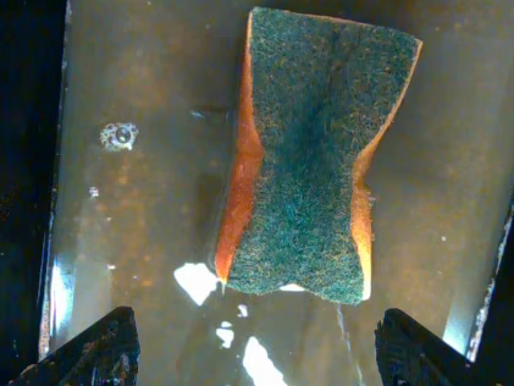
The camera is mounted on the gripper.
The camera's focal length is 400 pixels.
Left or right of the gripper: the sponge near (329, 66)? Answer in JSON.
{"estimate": "right"}

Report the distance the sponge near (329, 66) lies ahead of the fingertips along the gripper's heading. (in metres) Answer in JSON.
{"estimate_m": 0.047}

